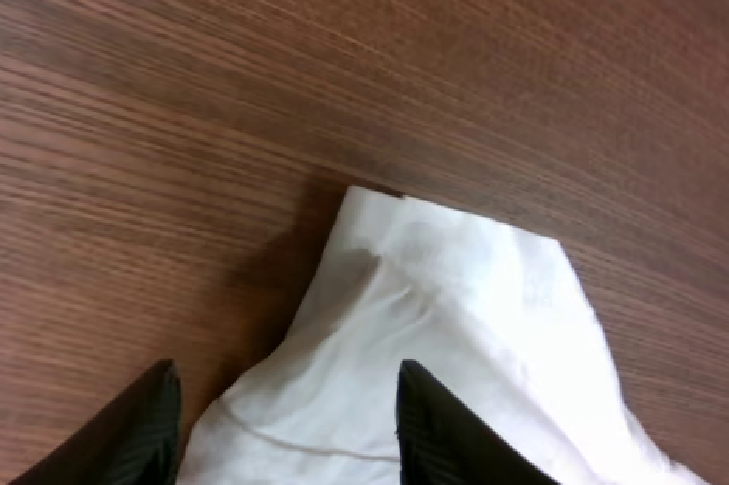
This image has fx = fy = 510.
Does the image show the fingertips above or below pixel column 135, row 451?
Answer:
above
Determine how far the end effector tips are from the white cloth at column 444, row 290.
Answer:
3.2 in
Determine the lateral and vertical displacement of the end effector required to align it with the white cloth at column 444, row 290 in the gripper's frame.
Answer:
right by 1.9 in, down by 0.9 in
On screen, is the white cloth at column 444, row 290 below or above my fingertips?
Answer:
above
